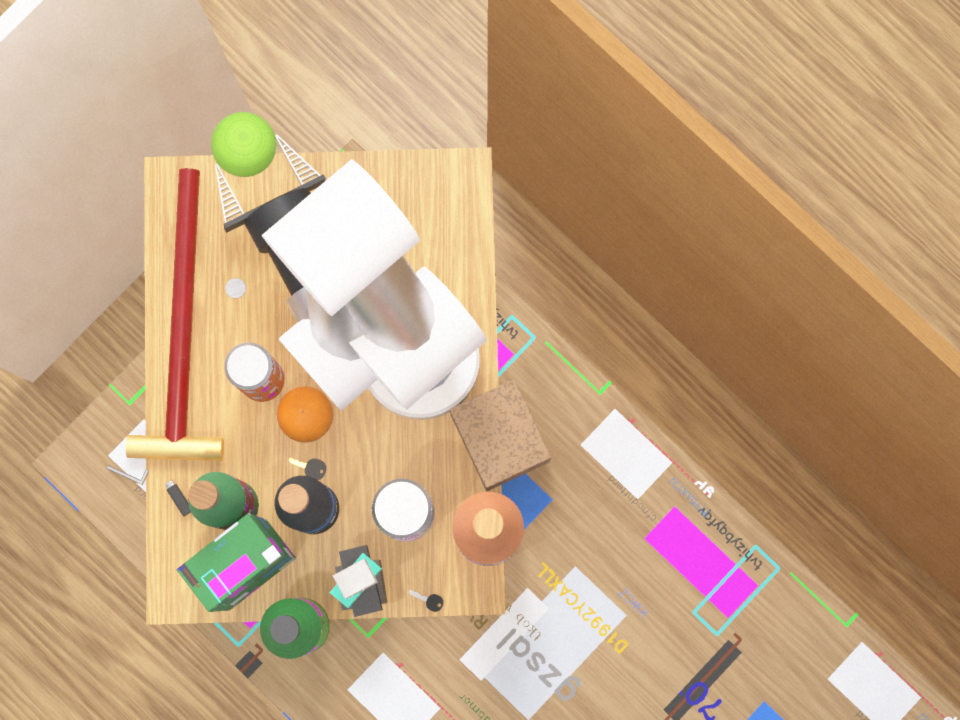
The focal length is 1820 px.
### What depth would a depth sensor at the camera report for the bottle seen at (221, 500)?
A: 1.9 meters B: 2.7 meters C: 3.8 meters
A

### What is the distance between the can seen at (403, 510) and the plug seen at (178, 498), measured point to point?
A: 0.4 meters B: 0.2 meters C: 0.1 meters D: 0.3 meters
D

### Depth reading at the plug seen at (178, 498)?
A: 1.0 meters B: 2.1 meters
B

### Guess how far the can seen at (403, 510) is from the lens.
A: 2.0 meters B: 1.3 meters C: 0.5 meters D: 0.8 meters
A

